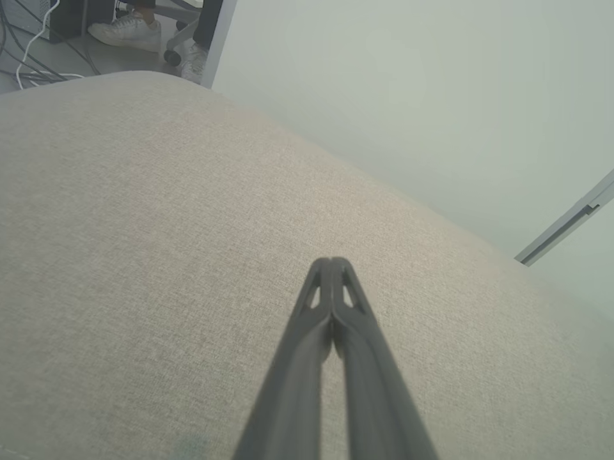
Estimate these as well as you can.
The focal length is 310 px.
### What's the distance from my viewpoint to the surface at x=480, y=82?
69 centimetres

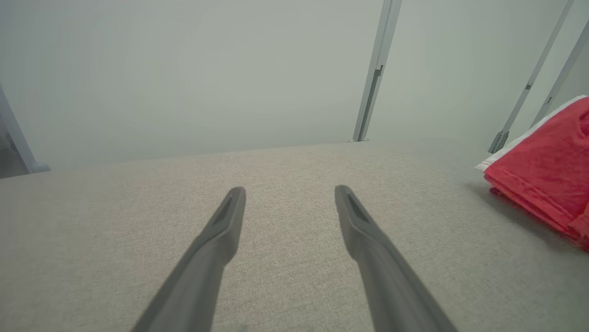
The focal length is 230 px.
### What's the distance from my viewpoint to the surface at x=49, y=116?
52 centimetres

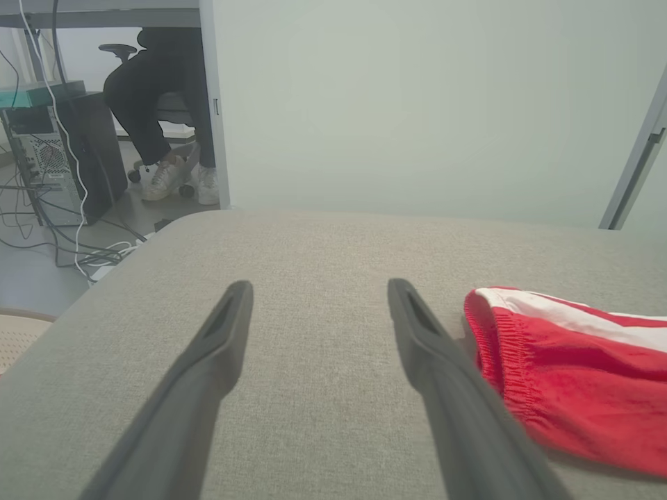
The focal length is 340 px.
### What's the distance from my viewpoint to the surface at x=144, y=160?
174 centimetres

